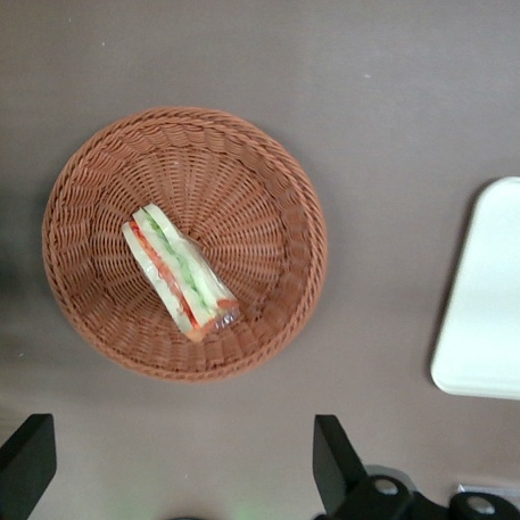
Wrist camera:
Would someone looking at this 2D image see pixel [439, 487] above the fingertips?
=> no
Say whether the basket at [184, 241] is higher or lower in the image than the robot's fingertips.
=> higher
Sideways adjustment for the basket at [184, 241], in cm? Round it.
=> left by 2
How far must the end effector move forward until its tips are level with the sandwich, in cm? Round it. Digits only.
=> 26
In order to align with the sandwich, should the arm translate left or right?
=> left
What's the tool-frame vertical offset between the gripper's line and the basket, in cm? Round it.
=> up by 4
